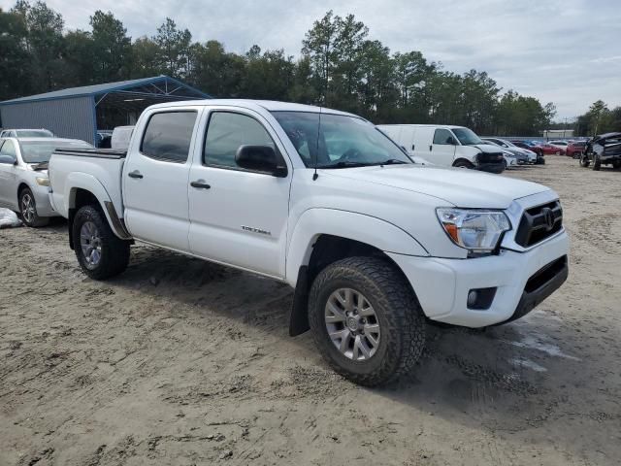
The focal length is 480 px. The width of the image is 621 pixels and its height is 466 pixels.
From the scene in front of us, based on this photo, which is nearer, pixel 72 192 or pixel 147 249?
pixel 72 192

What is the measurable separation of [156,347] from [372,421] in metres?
1.89

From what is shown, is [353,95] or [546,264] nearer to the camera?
[546,264]

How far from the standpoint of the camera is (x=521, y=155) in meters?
29.1

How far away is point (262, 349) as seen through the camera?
3.86 m

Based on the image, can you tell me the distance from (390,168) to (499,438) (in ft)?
6.59

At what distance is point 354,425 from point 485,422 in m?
0.80

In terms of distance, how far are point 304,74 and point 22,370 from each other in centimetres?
7398

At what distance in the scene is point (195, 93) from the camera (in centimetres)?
3234

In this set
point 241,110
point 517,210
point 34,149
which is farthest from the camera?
point 34,149

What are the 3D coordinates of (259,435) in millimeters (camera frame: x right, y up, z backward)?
(-293, -1165, -2752)

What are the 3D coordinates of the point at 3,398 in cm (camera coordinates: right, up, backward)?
(-199, -107, -310)

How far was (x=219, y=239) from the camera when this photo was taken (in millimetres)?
4020

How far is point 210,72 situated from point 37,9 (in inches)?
1096

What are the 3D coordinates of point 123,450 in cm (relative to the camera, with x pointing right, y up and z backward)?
(-102, -119, -261)

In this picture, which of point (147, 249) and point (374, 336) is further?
point (147, 249)

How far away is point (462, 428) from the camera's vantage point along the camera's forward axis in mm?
2844

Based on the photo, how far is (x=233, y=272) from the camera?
578 cm

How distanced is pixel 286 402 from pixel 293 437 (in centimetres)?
37

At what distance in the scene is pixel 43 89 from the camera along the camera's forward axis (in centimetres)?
5700

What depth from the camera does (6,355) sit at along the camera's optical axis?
12.1 ft

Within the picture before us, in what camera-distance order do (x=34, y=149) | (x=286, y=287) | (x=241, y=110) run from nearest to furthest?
(x=241, y=110), (x=286, y=287), (x=34, y=149)

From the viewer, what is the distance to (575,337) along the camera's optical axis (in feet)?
13.7
